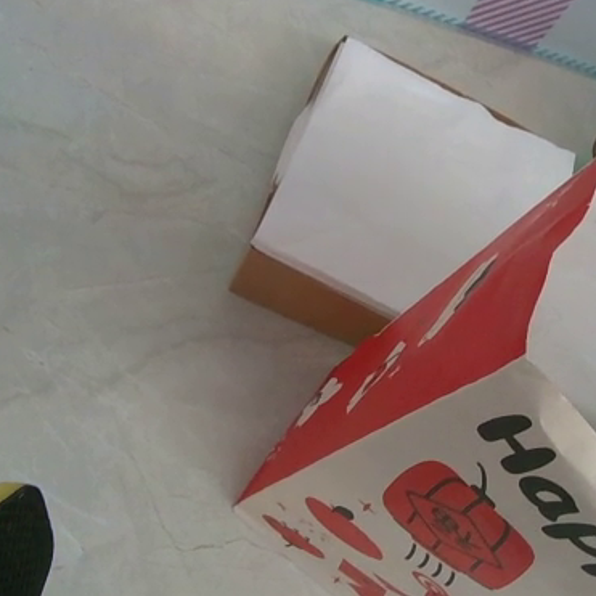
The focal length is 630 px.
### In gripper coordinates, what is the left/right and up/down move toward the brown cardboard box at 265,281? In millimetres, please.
41 mm left / 98 mm down

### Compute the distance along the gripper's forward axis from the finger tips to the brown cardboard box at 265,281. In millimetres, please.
275 mm

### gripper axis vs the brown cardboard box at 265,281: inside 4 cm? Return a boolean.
False

